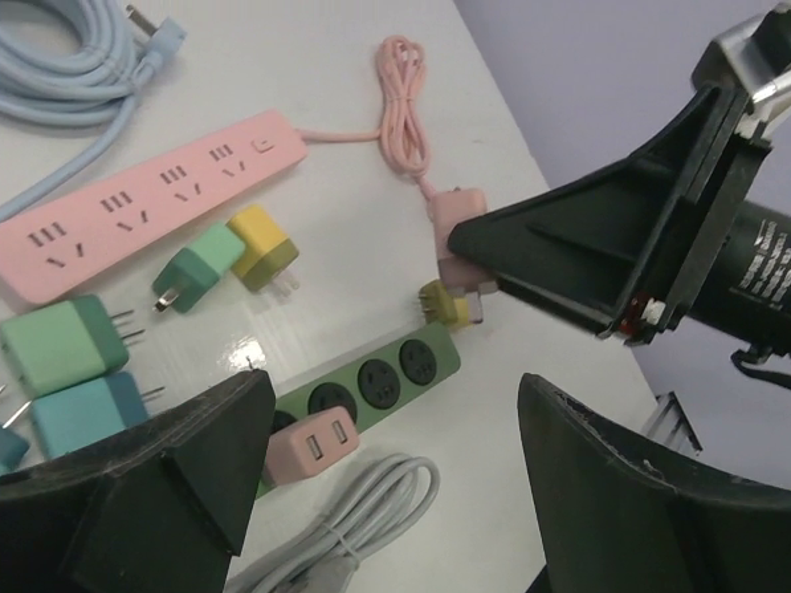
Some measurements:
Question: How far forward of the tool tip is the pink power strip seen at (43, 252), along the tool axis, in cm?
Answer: About 10.6 cm.

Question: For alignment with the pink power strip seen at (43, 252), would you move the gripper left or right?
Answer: Left.

